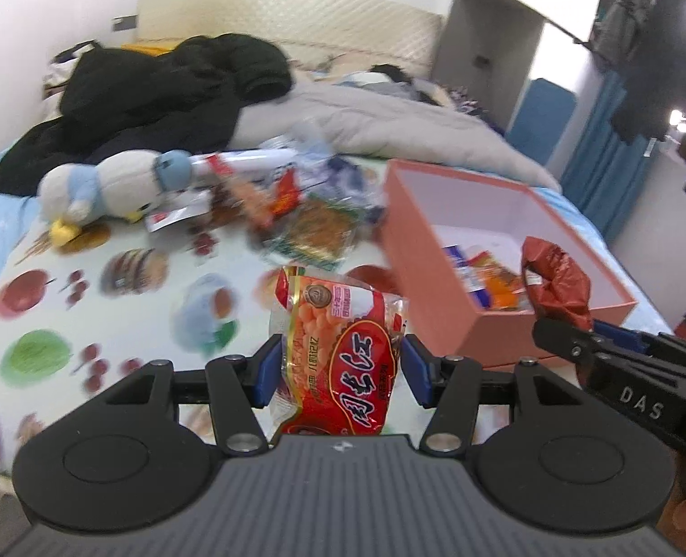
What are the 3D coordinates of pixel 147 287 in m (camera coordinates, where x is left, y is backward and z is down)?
(0.246, -0.375, 0.013)

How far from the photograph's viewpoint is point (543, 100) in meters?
1.434

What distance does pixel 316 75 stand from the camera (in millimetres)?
1418

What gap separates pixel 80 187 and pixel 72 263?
108 mm

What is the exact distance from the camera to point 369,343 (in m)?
0.139

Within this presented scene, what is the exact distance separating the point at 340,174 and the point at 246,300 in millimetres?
256

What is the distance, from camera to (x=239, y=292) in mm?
404

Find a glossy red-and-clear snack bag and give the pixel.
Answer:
(341, 355)

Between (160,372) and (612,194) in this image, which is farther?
(612,194)

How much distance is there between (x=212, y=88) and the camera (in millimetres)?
662

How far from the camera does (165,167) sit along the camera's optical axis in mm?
420

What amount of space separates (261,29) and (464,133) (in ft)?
4.356

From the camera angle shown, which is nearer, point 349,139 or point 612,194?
point 349,139

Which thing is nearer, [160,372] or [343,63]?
[160,372]

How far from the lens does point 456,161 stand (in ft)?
2.726

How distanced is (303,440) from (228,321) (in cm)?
32.9

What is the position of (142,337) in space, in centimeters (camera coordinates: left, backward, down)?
(22.0, -32.1, 6.7)

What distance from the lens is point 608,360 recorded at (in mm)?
105

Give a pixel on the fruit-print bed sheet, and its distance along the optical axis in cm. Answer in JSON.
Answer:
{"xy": [133, 305], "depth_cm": 35.0}
